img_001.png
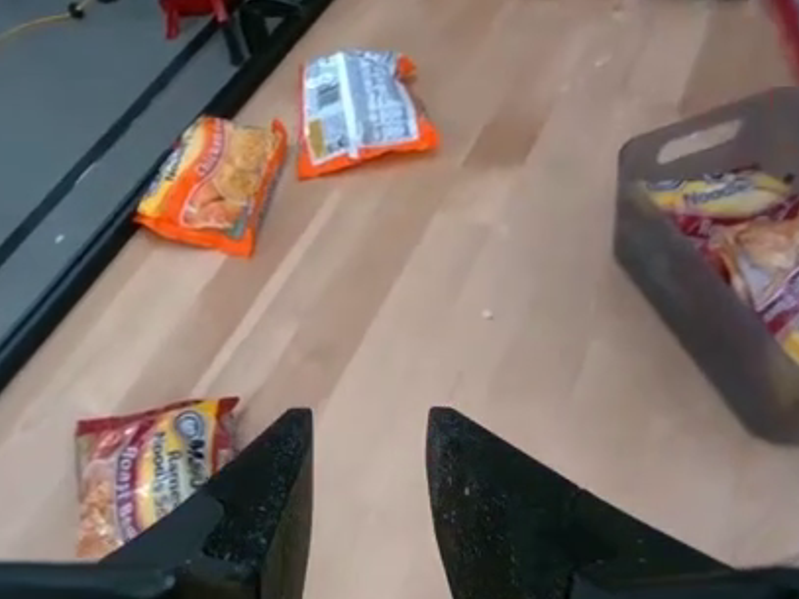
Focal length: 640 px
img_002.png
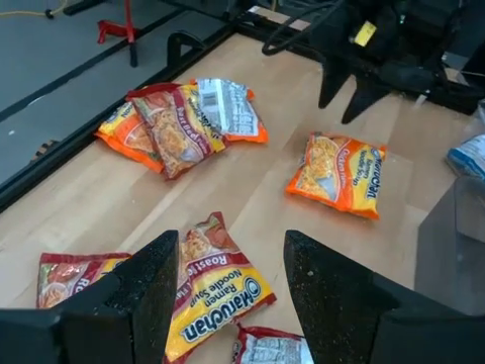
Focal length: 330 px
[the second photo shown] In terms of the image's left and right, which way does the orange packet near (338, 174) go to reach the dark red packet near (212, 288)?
left
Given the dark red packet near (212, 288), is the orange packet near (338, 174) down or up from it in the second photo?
up
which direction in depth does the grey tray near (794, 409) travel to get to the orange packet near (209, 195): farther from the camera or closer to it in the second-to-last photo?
farther
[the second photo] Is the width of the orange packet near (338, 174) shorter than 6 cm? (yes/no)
No
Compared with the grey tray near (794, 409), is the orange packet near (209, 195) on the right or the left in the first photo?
left
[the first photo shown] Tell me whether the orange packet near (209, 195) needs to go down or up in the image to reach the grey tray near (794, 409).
down
